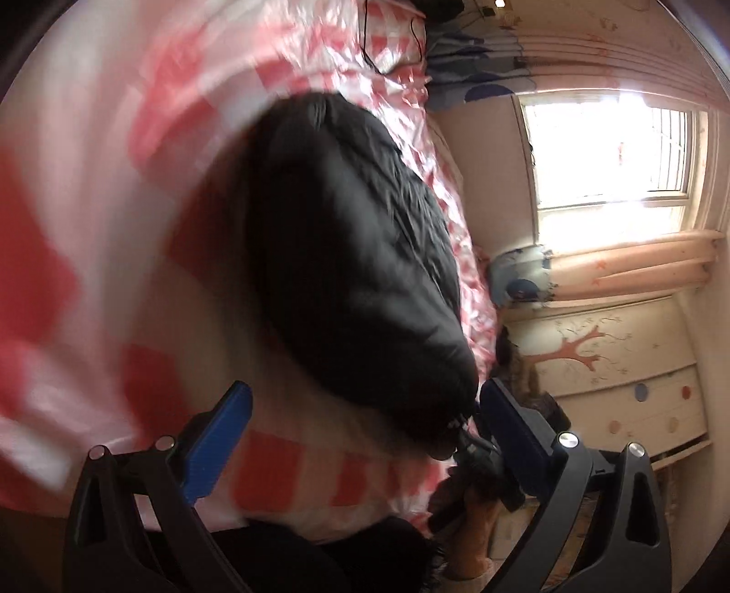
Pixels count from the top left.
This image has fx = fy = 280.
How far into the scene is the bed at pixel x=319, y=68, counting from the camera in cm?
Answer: Around 25.2 centimetres.
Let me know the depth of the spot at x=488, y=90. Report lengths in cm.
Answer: 73.1 centimetres.
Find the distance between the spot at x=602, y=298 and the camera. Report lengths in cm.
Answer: Looks like 136.1 centimetres.
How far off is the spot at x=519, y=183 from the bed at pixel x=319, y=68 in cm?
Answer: Roughly 120.1 centimetres in a straight line.
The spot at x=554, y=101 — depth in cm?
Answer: Roughly 75.2 centimetres from the viewpoint.
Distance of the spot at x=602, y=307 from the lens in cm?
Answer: 156.5 centimetres or so.
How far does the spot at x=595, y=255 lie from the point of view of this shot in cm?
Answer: Close to 117.5 centimetres.
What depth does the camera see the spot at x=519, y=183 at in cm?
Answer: Looks like 110.7 centimetres.
